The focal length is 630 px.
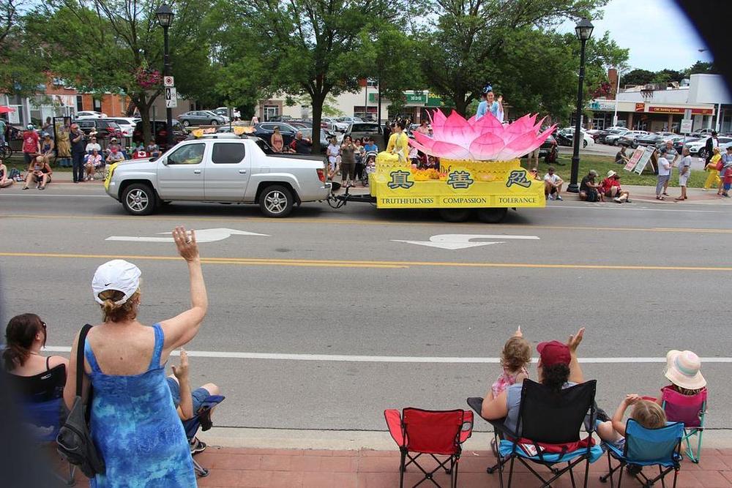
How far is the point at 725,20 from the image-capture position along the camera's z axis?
73cm

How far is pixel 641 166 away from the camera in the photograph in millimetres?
25531

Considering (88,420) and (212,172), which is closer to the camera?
(88,420)

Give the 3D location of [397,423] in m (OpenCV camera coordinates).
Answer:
(0.21, 1.16, 4.09)

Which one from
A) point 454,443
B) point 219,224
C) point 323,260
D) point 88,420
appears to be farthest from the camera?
point 219,224

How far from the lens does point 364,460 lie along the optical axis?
4258 mm

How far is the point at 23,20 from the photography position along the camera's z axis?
73.9 feet

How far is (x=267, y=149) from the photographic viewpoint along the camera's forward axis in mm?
15617

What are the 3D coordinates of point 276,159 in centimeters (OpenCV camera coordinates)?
(-197, -186, 1386)

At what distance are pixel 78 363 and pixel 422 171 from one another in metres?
11.7

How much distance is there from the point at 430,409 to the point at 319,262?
5.00 metres

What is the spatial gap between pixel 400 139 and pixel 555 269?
16.9 feet

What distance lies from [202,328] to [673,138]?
4742 cm

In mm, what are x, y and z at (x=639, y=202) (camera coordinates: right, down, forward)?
(8169, -1247, 18891)

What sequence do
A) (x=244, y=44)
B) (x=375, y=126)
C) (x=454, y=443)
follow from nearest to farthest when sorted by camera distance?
(x=454, y=443), (x=244, y=44), (x=375, y=126)

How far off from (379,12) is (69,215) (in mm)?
13077

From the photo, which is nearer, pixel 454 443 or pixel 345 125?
pixel 454 443

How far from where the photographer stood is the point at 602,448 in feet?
13.4

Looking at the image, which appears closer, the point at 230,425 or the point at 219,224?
the point at 230,425

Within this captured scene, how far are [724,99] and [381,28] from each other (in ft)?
69.5

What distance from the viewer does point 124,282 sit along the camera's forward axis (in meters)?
2.69

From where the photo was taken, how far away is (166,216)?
45.4 feet

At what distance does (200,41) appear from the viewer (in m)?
25.3
